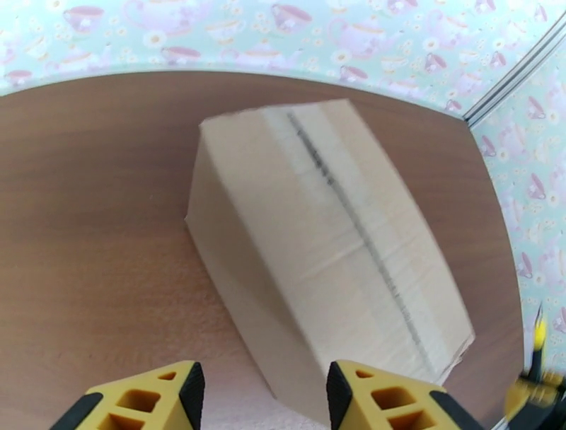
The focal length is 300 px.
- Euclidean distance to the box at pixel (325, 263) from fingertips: 4 in
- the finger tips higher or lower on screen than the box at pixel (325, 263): lower
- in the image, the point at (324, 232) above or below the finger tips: above
